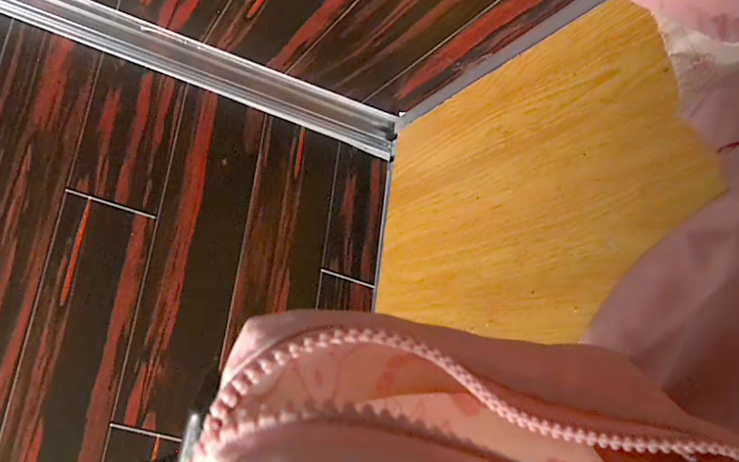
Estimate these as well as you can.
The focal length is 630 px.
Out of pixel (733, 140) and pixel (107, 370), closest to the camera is pixel (733, 140).
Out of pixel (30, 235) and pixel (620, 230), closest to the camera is pixel (620, 230).
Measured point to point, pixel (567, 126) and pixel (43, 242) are 0.531 meters apart.
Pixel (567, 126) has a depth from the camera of 0.592 meters.
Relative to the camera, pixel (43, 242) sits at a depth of 0.647 meters.
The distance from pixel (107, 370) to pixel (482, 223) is 0.419 meters.
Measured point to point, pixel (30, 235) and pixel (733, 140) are 0.614 meters apart.
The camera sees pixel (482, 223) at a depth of 0.654 meters.
